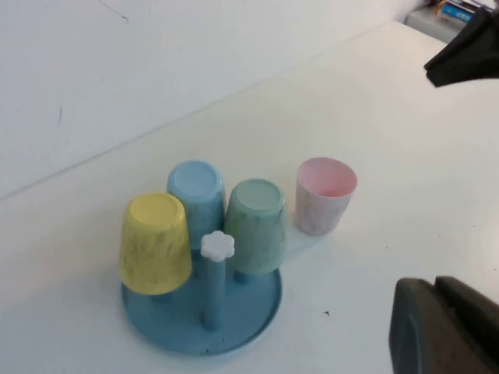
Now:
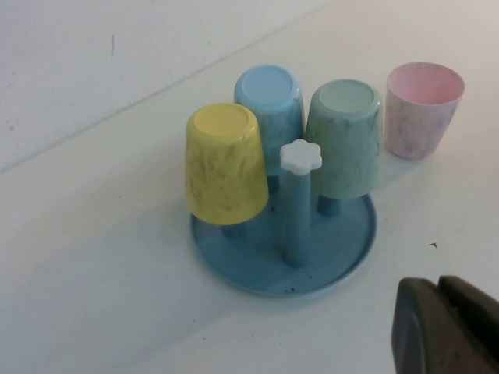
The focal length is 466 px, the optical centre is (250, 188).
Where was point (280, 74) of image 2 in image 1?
[207, 169]
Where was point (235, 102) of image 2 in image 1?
[168, 192]
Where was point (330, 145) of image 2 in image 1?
[243, 233]
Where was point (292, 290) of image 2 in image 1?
[207, 351]
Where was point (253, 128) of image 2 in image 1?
[181, 217]
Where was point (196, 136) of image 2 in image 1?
[131, 223]
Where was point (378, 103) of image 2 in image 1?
[283, 201]
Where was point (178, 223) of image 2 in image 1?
[110, 286]
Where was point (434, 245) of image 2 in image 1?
[327, 313]
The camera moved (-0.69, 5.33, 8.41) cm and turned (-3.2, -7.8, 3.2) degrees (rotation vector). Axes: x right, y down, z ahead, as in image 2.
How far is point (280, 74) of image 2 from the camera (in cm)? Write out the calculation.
Same point in image 1: (207, 169)
Lens distortion: small
With the camera's turn undone = (207, 169) rotated by (3.2, 7.8, -3.2) degrees = (269, 144)
Disparity in y = 144 - 74 = 70 px
Pixels from centre = 144 - 188 = -44 px
Depth = (focal length · move down - pixels from centre · move ahead) / disparity = (466 · 5.33 - (-44) · 8.41) / 70 = (2483.78 - (-370.04)) / 70 = 2853.82 / 70 = 40.8 cm
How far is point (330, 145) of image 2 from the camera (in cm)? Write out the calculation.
Same point in image 1: (243, 233)
Lens distortion: small
With the camera's turn undone = (243, 233) rotated by (3.2, 7.8, -3.2) degrees = (308, 206)
Disparity in y = 206 - 145 = 61 px
Pixels from centre = 206 - 188 = 18 px
Depth = (focal length · move down - pixels from centre · move ahead) / disparity = (466 · 5.33 - 18 · 8.41) / 61 = (2483.78 - 151.38) / 61 = 2332.4 / 61 = 38.2 cm
